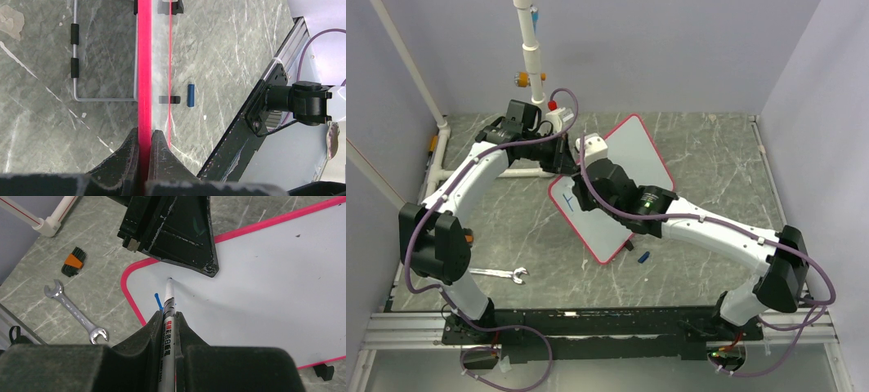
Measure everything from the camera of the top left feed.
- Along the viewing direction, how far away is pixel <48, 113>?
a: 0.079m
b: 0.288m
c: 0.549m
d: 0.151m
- b: 0.288m
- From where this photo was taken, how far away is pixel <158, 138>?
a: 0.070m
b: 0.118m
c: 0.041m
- b: 0.118m
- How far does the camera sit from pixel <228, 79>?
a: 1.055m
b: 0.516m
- b: 0.516m
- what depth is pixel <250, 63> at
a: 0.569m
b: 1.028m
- a: 0.569m
